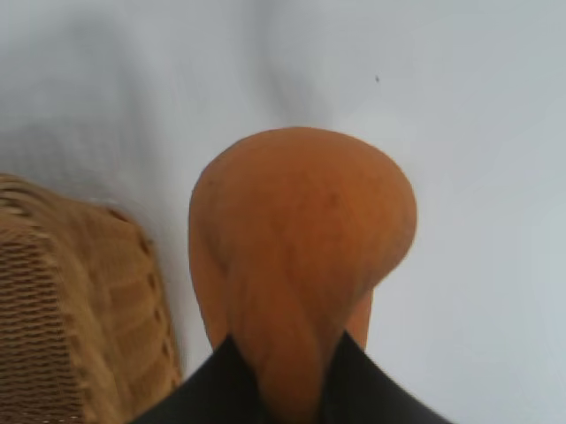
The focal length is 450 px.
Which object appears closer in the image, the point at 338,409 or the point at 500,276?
the point at 338,409

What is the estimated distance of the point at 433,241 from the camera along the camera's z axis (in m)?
0.226

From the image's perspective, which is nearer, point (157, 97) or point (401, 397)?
point (401, 397)

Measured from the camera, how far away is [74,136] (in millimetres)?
287

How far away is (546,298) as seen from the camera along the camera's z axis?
0.214 meters

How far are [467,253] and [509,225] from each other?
23 millimetres

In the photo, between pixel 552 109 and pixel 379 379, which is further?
pixel 552 109

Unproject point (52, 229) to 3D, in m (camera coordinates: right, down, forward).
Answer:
(-0.094, 0.011, 0.184)

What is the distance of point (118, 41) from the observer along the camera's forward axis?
10.59 inches

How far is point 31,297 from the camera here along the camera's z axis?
303mm

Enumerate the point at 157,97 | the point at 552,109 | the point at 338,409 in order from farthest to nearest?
the point at 157,97 > the point at 552,109 > the point at 338,409

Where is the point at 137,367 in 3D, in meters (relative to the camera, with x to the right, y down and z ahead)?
(-0.070, 0.079, 0.216)

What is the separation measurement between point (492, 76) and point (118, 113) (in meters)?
0.205

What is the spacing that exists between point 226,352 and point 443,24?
188mm

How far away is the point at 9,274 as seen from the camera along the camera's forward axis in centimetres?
30.7

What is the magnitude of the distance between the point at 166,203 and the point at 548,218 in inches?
7.95

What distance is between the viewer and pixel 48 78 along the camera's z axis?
0.288 m

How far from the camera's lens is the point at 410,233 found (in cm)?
22.9

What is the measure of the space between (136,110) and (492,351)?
233 mm

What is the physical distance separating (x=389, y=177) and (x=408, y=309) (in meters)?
0.069

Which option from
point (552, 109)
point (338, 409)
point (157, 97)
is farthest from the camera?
point (157, 97)

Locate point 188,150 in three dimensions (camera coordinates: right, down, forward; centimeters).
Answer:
(-5.6, -3.0, 26.3)

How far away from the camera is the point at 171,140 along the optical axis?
0.266m
